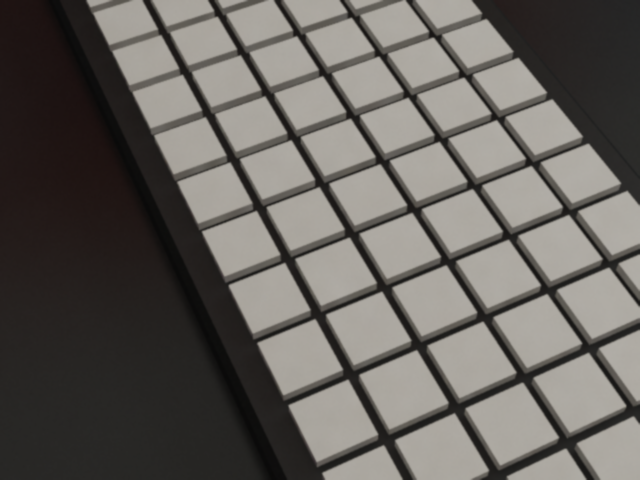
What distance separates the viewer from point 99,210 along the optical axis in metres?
0.302

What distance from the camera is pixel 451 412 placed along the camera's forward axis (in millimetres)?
248

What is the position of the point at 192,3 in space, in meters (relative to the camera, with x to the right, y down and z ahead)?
(-0.041, -0.076, 0.328)

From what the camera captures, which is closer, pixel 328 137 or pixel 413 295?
pixel 413 295

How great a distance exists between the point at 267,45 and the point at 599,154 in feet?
0.350

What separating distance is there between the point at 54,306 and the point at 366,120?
0.103 metres

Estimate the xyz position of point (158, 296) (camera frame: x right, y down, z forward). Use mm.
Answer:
(-45, 16, 284)

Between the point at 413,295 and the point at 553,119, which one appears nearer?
the point at 413,295

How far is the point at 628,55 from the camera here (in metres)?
0.336

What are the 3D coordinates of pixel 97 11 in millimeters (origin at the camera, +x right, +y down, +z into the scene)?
(-72, -74, 330)

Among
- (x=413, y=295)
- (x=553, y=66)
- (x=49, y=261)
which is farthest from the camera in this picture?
(x=553, y=66)

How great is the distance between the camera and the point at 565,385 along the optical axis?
0.815 ft

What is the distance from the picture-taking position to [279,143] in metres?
0.298

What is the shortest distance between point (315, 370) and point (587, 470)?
0.224 ft

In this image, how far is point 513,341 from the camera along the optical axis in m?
0.255

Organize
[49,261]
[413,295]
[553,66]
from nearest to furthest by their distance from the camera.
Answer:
[413,295] < [49,261] < [553,66]

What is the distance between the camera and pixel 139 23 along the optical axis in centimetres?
32.3

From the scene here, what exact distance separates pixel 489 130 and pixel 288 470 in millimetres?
117

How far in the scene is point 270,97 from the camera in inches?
12.13

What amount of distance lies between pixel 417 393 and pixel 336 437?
0.075ft

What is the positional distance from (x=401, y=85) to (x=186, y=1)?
0.249 feet

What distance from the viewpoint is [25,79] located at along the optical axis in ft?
1.092

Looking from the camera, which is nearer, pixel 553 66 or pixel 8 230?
pixel 8 230
